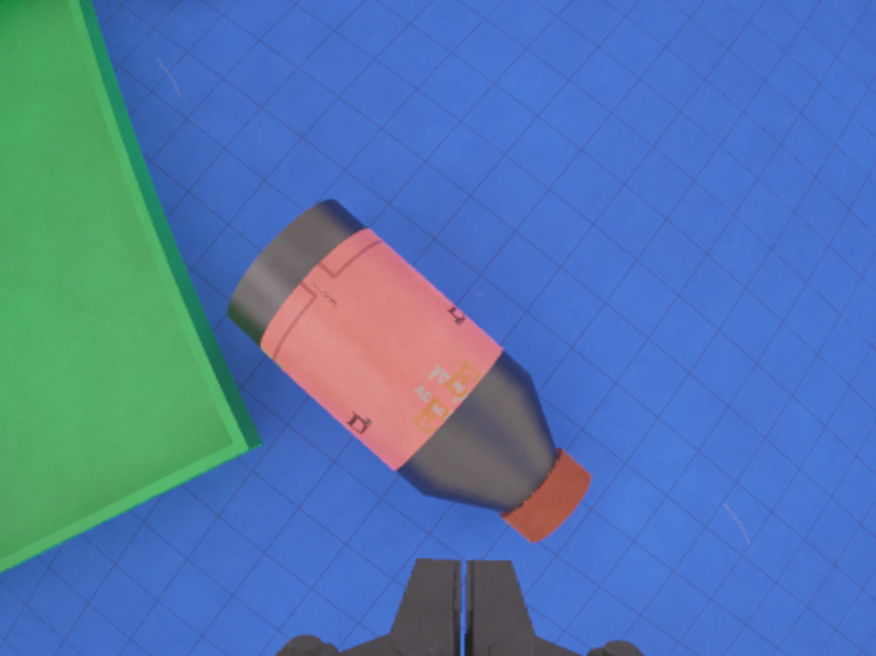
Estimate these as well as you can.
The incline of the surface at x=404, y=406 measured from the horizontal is 19°.
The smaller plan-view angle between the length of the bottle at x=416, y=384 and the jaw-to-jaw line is 41°.
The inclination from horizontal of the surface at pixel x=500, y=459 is 29°.
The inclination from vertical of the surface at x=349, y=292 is 79°.
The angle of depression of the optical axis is 84°.
